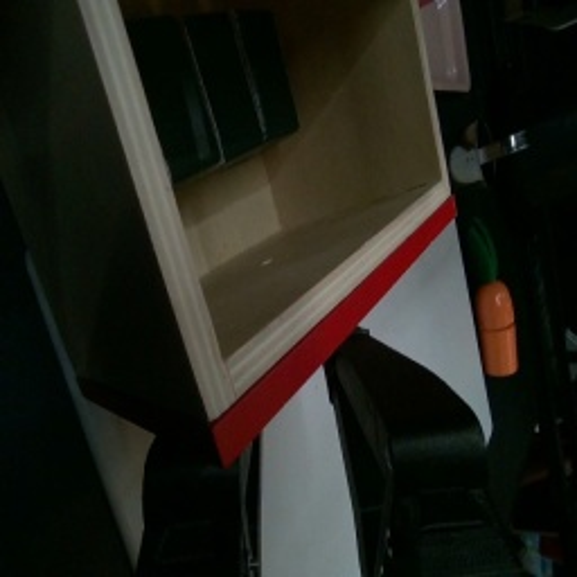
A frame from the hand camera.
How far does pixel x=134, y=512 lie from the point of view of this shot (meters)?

Estimated at 0.133 m.

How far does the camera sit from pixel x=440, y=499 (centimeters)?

Estimated at 7.1 cm.

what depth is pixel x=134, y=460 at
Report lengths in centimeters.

13.4 cm.

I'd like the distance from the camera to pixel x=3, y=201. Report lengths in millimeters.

Its depth is about 114 mm.

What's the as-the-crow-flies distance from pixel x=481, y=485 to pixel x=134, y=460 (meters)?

About 0.118 m, straight-line.

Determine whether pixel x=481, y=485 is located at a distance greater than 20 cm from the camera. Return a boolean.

false

